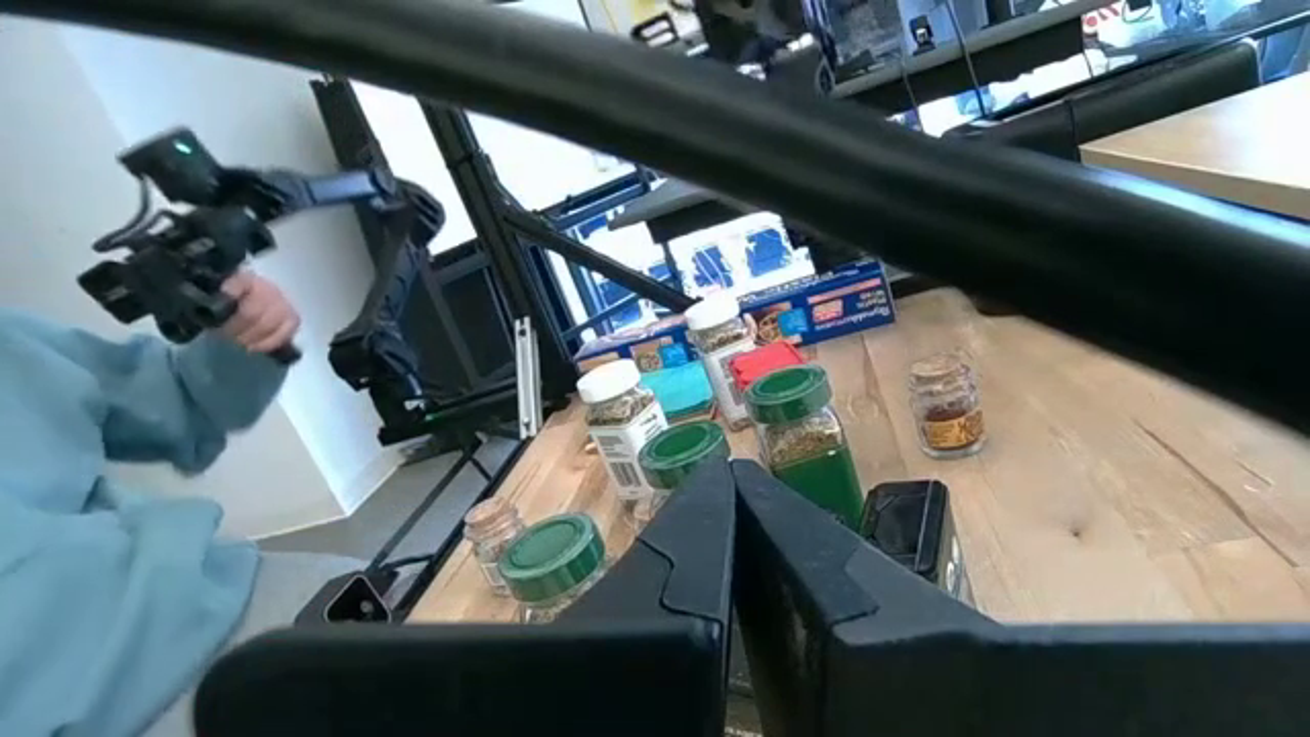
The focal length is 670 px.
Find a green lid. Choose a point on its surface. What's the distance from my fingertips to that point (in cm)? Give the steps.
Where the fingertips would meet: at (733, 485), depth ~ 10.9 cm
Green lid: at (553, 555), depth ~ 27.9 cm
Ahead = object depth - fingertip depth = 27.9 - 10.9 = 17.0 cm
Right of the fingertips ~ -5.9 cm
Down from the fingertips ~ 5.8 cm
Distance = sqrt(ahead**2 + right**2 + down**2) = sqrt(17.0**2 + (-5.9)**2 + 5.8**2) = 18.9 cm
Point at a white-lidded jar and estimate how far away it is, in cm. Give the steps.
Position in the image: (625, 416)
Opposite edges: (597, 451), (667, 420)
Size in pixels = sqrt((667 - 597)**2 + (451 - 420)**2) = 77 px
Physical size ~ 5.8 cm
Depth = focal length * physical size / size in pixels = 670 * 5.8 / 77 = 50.5 cm
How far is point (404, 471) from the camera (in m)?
2.609
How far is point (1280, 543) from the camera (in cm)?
28.4
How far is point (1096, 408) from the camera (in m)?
0.417
